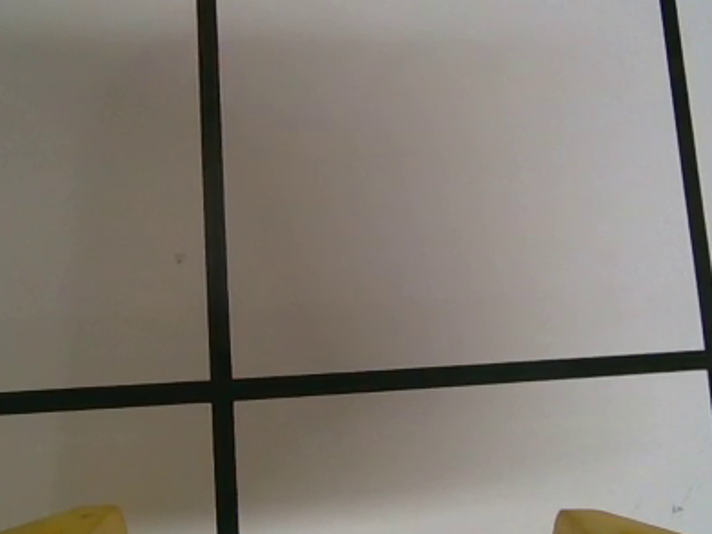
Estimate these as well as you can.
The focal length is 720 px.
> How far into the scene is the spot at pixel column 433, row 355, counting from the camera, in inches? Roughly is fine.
Approximately 5 inches
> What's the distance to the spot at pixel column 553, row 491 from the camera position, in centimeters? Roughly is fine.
Approximately 14 centimeters
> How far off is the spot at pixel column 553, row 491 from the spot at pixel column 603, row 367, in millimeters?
Approximately 26 millimeters
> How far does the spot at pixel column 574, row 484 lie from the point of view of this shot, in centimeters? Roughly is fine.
Approximately 14 centimeters
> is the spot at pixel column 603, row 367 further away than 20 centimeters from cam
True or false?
False
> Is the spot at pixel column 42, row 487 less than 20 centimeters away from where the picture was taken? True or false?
True
